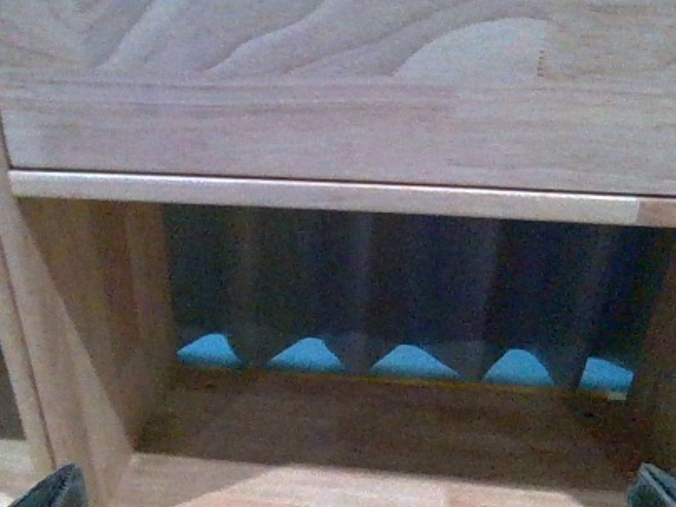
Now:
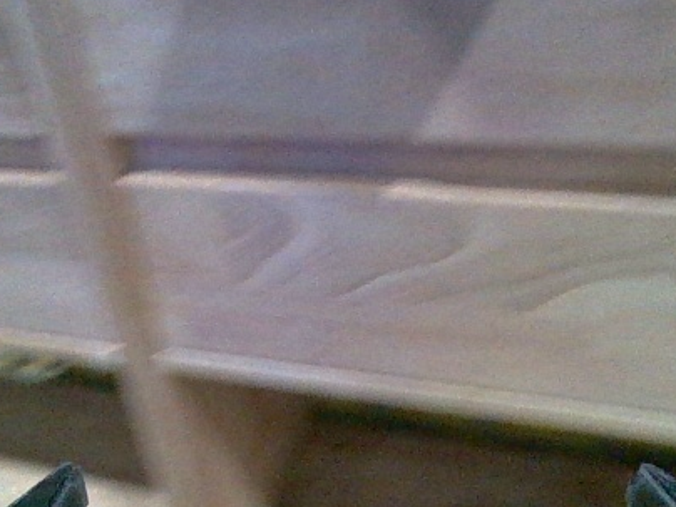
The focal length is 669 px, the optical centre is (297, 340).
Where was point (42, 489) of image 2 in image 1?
on the gripper
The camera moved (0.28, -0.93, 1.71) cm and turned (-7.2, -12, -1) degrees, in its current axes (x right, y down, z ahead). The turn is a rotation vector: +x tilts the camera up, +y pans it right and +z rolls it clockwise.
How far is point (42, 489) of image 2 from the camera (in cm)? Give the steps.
In image 1: it moves with the camera, so can't triangulate
Depth ~ 9.2 cm
